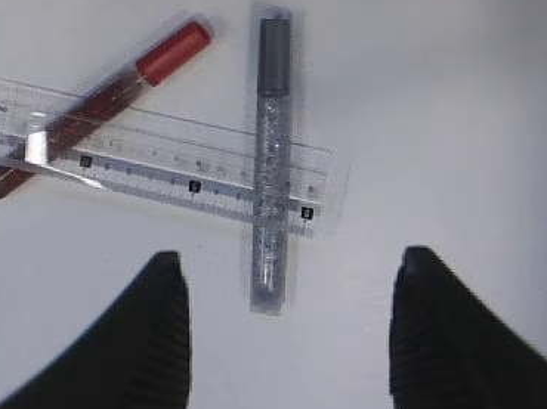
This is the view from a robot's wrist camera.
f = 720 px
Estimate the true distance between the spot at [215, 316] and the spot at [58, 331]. Around 7.8 cm.
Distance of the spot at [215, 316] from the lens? 34.3 cm.
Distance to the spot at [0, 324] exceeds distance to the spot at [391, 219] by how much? My estimate is 5.0 cm.
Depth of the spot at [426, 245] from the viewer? The spot at [426, 245] sits about 31.6 cm away.
